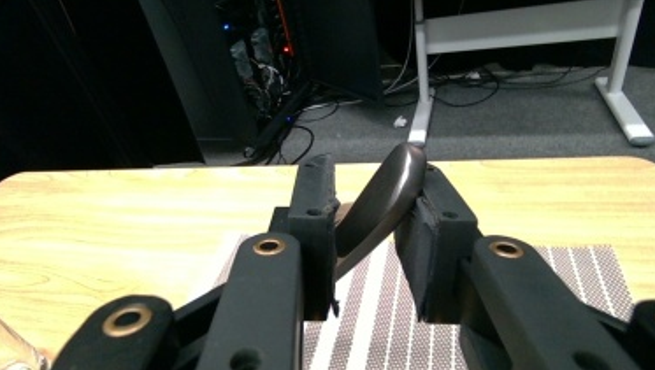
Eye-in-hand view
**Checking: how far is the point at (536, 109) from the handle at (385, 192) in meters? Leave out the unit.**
1.705

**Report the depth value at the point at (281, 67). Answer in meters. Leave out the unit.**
1.845

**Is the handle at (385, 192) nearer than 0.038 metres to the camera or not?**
No

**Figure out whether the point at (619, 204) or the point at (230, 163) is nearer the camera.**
point at (619, 204)

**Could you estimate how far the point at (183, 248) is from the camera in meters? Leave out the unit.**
0.356

